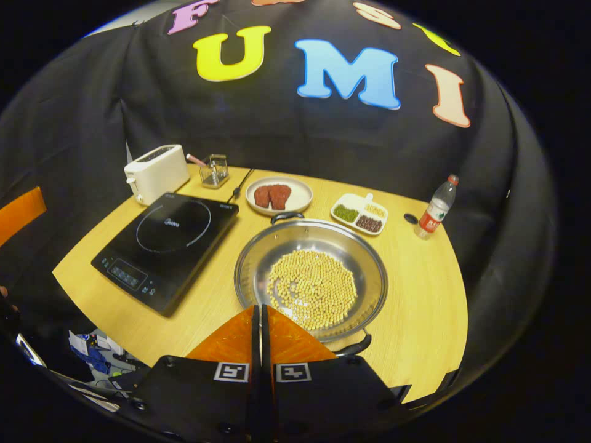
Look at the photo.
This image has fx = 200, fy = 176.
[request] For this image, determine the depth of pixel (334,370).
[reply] 0.060 meters, roughly.
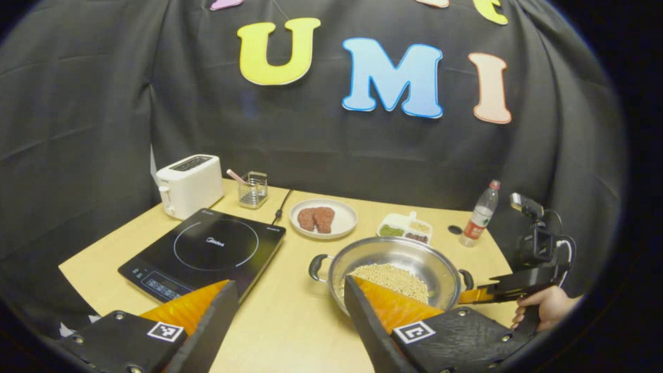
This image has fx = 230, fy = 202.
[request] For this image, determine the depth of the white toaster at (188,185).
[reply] 0.580 meters, roughly.
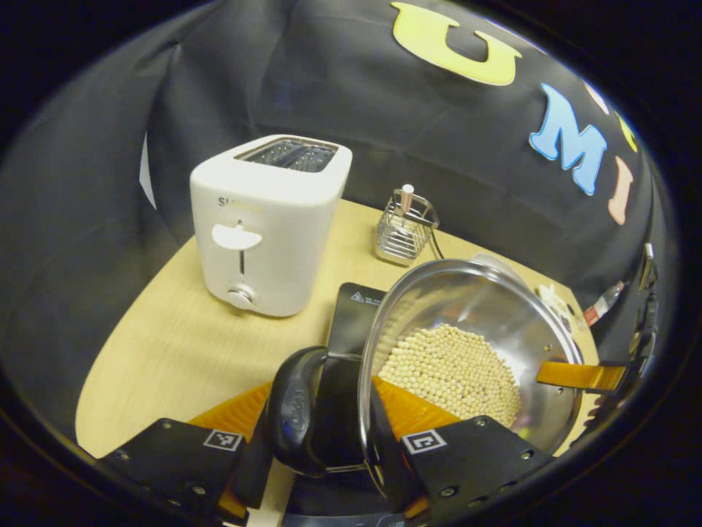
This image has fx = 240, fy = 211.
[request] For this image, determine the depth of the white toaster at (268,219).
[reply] 0.169 meters, roughly.
